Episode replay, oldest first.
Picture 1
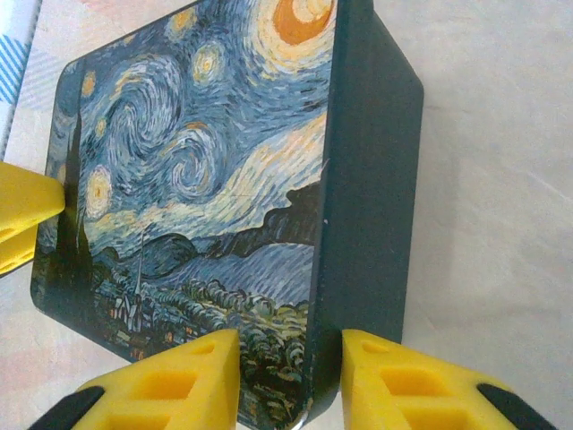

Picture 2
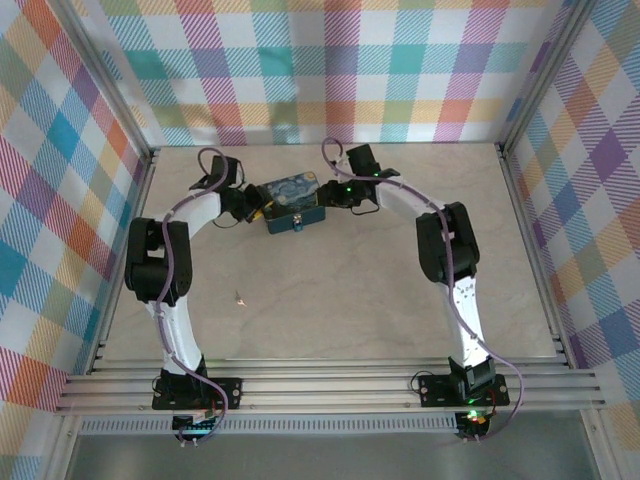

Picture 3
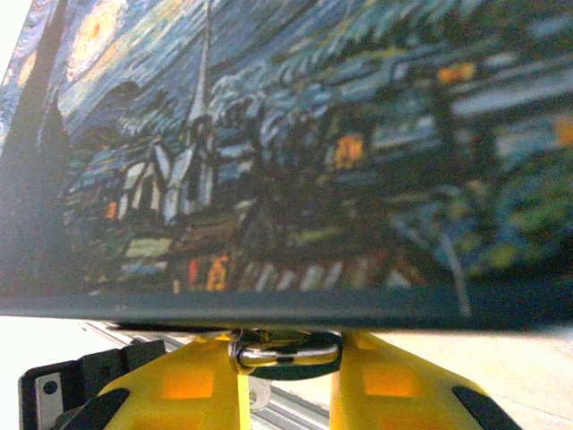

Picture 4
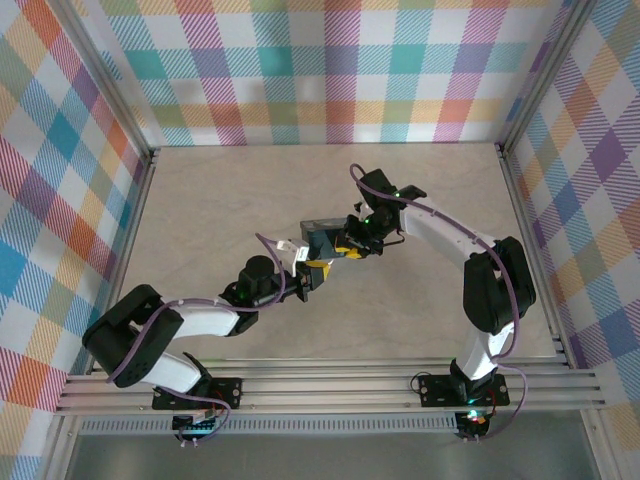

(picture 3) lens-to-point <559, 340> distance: 169 mm
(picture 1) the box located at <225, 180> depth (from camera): 102 mm
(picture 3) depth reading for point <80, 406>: 169 mm
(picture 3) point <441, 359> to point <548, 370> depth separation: 37 mm
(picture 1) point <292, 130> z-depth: 89 mm
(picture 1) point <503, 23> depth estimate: 130 mm
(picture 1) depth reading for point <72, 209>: 163 mm
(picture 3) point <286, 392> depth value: 348 mm
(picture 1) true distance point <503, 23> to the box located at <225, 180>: 120 mm
